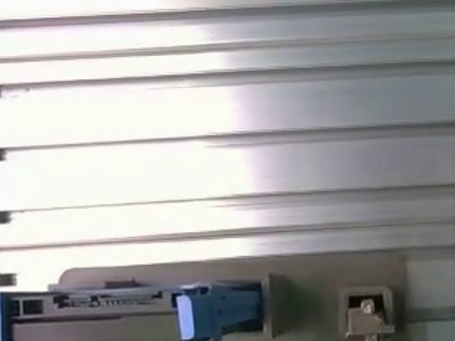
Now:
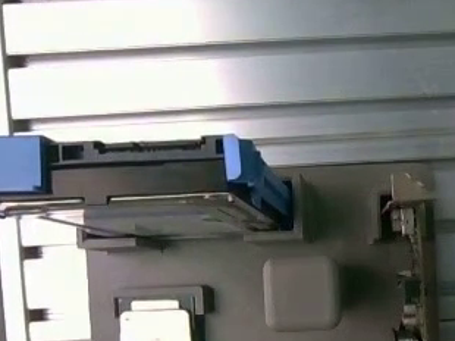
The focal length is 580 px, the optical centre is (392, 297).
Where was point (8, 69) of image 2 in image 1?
out of view
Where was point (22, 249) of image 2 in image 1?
hidden
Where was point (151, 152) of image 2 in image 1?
[110, 306]
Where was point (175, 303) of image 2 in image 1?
out of view
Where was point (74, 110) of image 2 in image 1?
[51, 202]
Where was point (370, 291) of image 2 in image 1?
out of view
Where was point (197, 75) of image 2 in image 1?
[172, 167]
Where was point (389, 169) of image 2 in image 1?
[361, 260]
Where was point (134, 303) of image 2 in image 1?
out of view
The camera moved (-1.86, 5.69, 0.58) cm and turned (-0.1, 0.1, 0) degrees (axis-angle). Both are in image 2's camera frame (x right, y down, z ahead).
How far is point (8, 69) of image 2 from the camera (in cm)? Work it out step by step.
Same point in image 1: out of view, so can't triangulate
Depth ≈ 36.4 cm
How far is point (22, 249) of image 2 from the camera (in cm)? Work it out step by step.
Same point in image 1: hidden, so can't triangulate
Depth ≈ 36.5 cm
